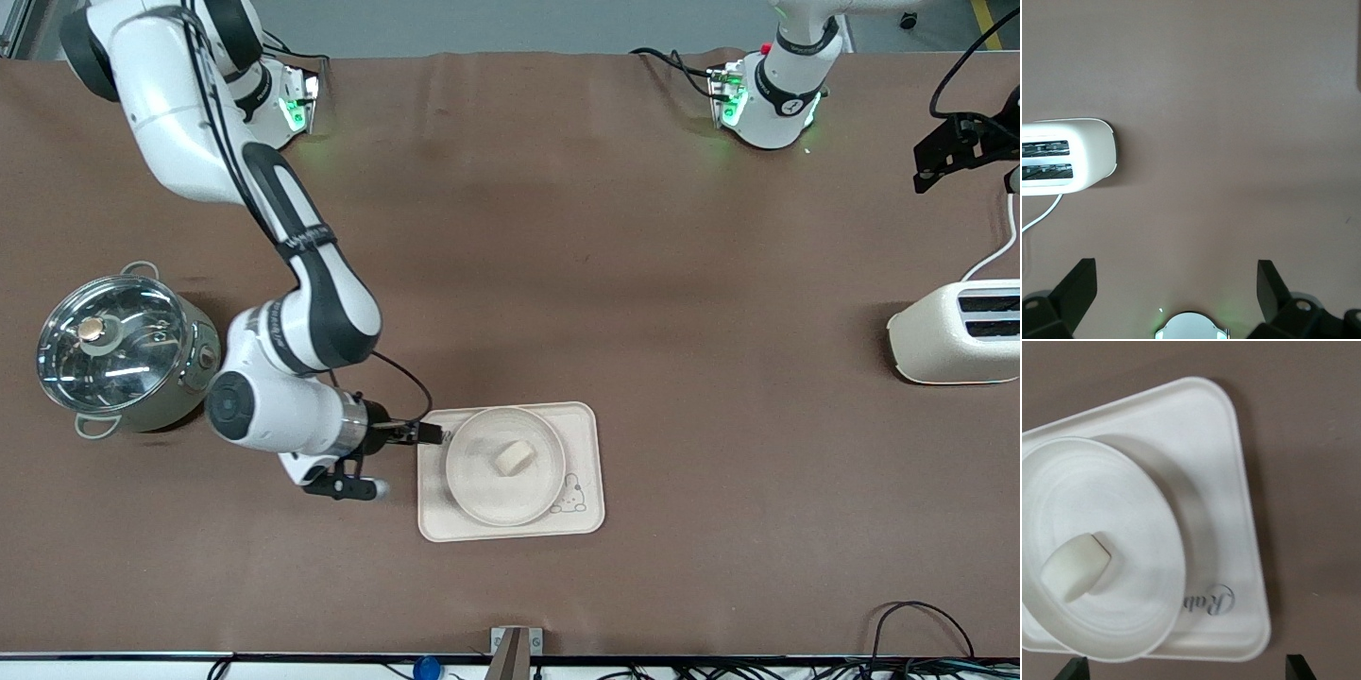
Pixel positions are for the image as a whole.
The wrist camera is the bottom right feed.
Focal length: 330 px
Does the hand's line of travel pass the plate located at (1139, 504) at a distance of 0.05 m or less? no
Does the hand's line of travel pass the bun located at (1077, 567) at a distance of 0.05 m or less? no
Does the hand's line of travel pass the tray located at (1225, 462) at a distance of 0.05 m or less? no
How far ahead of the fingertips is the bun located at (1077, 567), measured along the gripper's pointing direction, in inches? The bun located at (1077, 567) is 6.0 in ahead.
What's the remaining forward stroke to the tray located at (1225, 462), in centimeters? That'd be 9.7 cm.
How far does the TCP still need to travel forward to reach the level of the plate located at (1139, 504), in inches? Around 5.0 in forward.
